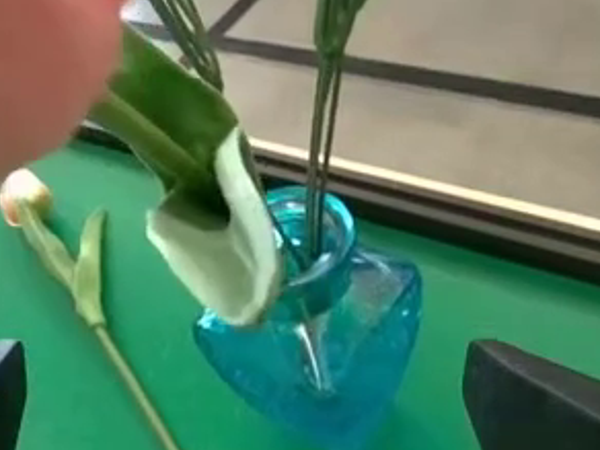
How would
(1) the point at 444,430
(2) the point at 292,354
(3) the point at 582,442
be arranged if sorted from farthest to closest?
(1) the point at 444,430
(2) the point at 292,354
(3) the point at 582,442

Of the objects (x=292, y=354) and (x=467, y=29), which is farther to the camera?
(x=467, y=29)

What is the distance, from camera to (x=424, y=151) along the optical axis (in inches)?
64.38

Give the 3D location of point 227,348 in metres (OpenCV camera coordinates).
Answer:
(-0.028, 0.047, 0.250)

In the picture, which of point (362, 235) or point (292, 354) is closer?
point (292, 354)

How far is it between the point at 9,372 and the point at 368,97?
1769 mm

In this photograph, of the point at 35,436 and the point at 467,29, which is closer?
the point at 35,436

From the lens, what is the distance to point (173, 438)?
0.32 m

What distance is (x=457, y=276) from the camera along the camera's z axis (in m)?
0.36

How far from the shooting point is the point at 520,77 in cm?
175.1

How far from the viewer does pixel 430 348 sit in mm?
334

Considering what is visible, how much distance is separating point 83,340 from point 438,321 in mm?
195

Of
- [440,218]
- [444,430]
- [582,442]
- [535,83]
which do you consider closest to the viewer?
[582,442]

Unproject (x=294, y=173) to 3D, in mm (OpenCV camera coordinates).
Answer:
(-5, -31, 411)

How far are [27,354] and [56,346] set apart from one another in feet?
0.06

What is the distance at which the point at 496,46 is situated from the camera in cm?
185.1

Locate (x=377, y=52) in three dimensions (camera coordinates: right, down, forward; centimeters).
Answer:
(20.4, -47.4, 192.7)

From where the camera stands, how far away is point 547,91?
66.99 inches

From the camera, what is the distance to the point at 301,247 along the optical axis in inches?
8.89

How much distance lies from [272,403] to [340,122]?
1.54m

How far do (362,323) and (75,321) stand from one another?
0.21 m

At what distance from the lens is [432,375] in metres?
0.32

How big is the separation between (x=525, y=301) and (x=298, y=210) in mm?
163
